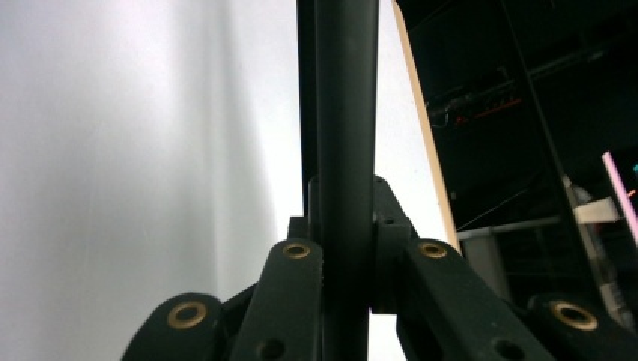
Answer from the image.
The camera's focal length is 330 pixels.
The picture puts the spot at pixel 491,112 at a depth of 1861 mm.
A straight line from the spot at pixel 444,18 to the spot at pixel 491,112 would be 728 mm long.
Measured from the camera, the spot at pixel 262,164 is 207 mm away.
